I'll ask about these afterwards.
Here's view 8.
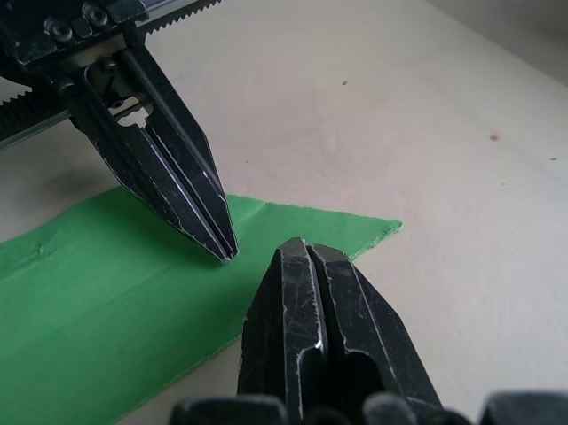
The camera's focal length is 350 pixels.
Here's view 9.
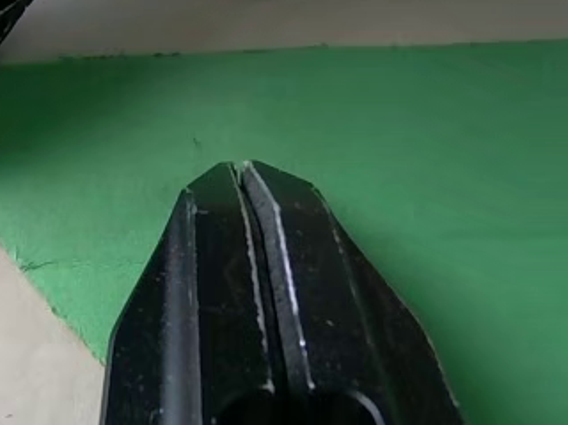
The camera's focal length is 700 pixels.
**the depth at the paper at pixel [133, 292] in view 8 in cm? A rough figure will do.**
~12 centimeters.

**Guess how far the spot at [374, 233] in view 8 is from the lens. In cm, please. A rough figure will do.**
~13 centimeters.

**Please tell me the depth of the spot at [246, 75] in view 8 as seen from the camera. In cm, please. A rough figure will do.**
~19 centimeters.

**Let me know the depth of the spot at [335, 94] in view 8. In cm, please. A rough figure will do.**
~18 centimeters.

